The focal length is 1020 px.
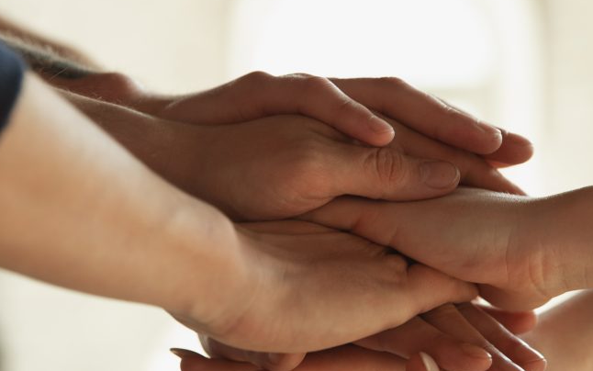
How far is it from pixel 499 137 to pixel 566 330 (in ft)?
0.91

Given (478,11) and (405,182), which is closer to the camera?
(405,182)

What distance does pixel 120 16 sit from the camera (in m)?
4.27

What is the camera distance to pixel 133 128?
3.70ft

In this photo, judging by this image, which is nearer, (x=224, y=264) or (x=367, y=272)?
(x=224, y=264)

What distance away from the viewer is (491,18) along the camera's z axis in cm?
430

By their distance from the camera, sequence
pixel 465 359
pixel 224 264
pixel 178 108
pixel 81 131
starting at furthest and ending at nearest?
pixel 178 108 > pixel 465 359 > pixel 224 264 > pixel 81 131

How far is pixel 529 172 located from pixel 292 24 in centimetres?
118

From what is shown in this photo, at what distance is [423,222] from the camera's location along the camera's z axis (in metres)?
1.13

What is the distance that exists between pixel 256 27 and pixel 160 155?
10.5 feet

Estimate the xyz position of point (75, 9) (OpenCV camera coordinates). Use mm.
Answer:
(-903, -720, 4285)

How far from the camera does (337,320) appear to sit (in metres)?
0.96

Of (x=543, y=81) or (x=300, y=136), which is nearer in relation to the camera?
(x=300, y=136)

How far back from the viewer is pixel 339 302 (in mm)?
973

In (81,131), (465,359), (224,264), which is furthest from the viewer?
(465,359)

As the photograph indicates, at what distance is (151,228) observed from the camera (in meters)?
0.71

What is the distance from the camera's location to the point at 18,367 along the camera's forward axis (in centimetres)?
424

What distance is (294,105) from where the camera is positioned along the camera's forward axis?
115 centimetres

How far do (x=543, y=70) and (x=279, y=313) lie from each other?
349cm

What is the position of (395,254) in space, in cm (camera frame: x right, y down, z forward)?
(11, 8, 115)

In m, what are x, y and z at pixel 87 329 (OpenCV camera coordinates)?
(-0.86, 0.59, 4.23)

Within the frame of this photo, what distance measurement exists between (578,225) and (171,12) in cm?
341

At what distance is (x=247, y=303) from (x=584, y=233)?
0.38m
